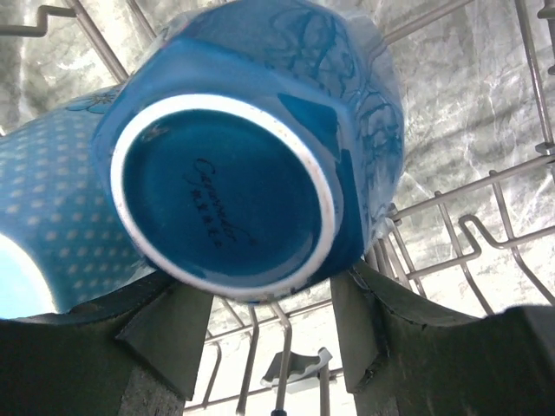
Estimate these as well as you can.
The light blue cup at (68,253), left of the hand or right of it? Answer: left
